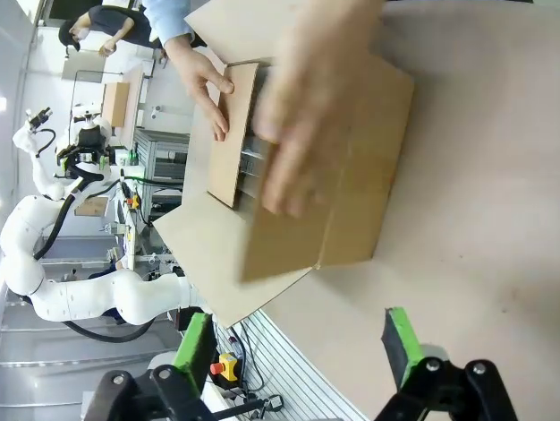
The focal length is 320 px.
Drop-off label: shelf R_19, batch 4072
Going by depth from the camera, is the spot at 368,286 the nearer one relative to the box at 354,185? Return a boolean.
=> false
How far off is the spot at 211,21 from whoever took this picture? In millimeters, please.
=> Its depth is about 440 millimetres.
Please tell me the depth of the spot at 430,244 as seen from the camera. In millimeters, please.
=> 348 millimetres from the camera.
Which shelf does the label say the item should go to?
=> The label says it should go to shelf R_19.
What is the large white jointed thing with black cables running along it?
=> It is a robot arm.
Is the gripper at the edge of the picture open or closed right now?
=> It is open.
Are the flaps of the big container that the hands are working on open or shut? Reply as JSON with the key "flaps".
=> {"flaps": "open"}
